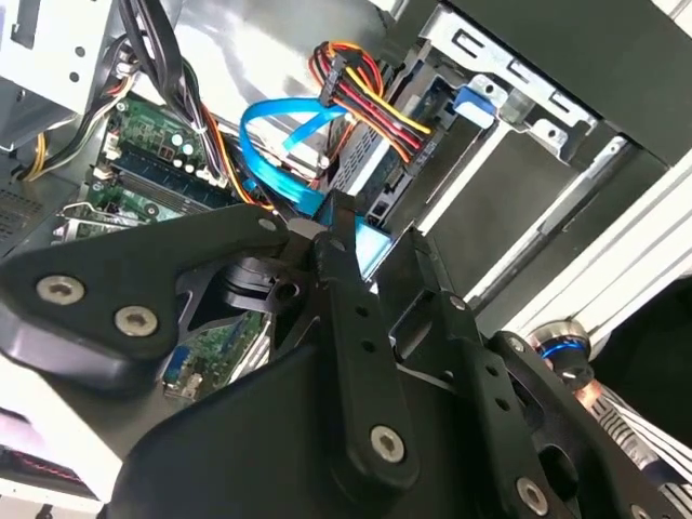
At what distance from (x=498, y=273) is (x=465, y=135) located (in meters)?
0.071

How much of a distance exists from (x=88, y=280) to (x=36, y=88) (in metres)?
0.137

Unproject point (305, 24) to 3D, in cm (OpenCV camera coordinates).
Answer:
(-2.7, -16.2, 29.7)

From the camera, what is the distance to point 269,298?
105 mm

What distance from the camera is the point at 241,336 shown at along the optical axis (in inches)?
14.98

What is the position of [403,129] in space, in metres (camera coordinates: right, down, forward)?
(0.025, -0.054, 0.182)

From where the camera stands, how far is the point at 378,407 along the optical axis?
6.8cm

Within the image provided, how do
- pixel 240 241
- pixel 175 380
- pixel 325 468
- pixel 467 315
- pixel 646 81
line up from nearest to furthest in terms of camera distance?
pixel 325 468, pixel 240 241, pixel 467 315, pixel 646 81, pixel 175 380

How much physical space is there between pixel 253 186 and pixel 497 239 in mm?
168

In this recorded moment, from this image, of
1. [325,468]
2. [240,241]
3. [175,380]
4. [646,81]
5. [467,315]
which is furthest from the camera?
[175,380]

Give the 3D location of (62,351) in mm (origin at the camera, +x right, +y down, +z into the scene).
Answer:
(-40, 13, 60)

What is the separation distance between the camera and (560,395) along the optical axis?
4.03 inches

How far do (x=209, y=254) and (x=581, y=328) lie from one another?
1.587 ft

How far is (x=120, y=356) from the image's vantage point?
0.061 metres

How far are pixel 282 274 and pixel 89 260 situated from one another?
43 millimetres

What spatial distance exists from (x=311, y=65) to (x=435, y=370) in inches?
5.81

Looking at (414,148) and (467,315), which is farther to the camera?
(414,148)

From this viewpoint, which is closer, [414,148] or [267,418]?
[267,418]

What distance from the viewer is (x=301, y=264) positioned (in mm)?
114

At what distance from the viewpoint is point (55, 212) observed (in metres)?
0.318

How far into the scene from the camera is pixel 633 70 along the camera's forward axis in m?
0.155

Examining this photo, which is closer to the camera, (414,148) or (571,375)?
(414,148)

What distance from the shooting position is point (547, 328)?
469 mm
